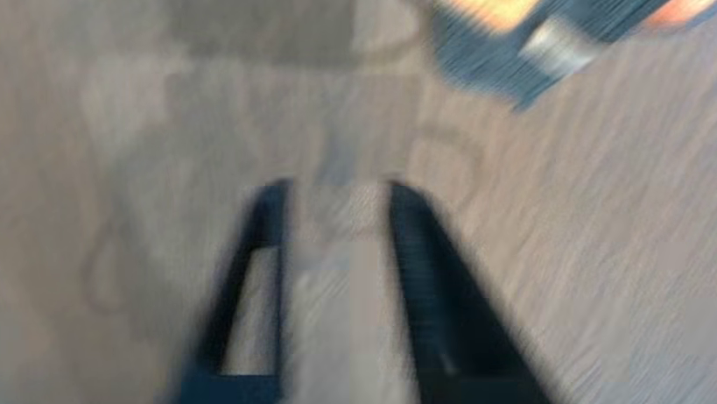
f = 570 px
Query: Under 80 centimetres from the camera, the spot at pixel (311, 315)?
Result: Yep
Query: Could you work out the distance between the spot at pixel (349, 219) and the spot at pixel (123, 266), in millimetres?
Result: It's about 134 millimetres.
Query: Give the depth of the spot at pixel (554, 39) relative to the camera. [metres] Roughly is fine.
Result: The spot at pixel (554, 39) sits about 0.22 metres away.
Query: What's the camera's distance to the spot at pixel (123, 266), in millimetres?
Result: It's roughly 313 millimetres from the lens.
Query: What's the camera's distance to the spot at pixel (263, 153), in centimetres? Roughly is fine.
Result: Depth: 28 centimetres.
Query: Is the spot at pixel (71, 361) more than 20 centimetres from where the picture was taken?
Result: Yep
